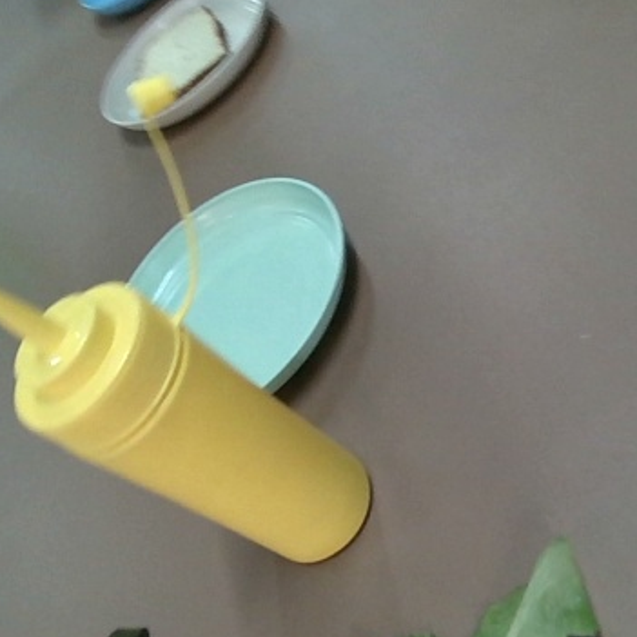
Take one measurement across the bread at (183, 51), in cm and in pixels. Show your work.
Real span ≈ 7.9 cm
Edge pixels: (158, 75), (217, 22)
Span in the image = √((217 - 158)² + (75 - 22)²) = 79 px
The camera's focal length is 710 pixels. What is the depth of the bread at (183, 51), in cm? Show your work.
Distance = focal length · real span / span in the image = 710 · 7.9 / 79 = 71.0 cm
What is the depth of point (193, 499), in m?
0.290
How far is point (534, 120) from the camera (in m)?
0.442
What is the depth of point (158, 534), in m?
0.423
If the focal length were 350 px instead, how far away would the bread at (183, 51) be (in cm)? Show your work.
Distance = focal length · real span / span in the image = 350 · 7.9 / 79 = 35.0 cm
